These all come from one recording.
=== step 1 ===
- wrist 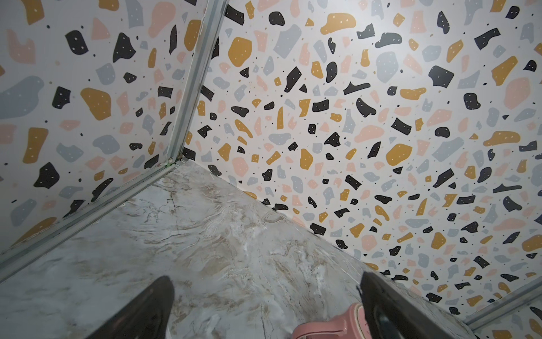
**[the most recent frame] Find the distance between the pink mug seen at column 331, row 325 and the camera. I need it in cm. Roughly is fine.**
29cm

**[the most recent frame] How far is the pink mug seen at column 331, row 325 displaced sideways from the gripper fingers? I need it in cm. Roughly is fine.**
right: 10cm

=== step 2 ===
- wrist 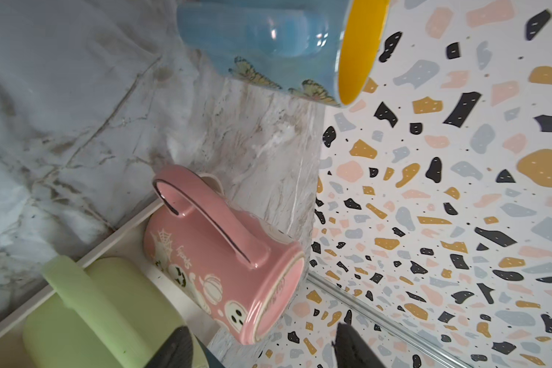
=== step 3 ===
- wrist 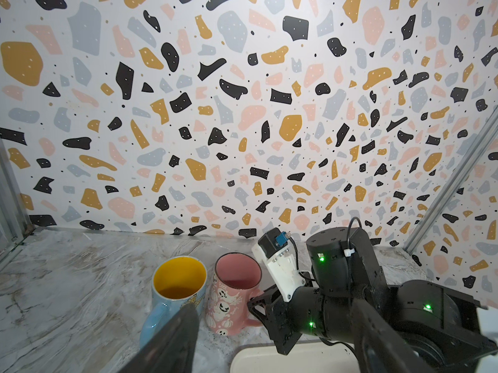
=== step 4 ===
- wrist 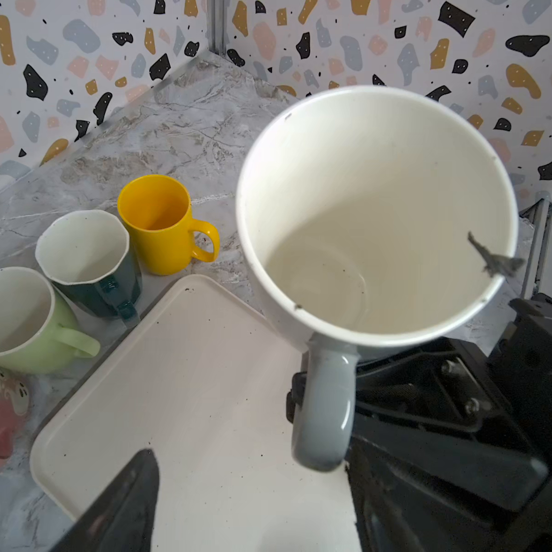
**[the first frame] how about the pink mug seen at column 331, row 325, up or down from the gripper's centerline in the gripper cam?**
down

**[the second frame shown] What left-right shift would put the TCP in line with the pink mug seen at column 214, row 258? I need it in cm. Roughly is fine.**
left: 4cm

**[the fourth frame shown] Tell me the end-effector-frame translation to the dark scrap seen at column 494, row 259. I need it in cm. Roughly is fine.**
right: 7cm, up: 6cm, forward: 2cm

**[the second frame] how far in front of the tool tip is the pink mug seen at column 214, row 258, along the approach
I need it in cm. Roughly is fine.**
8cm

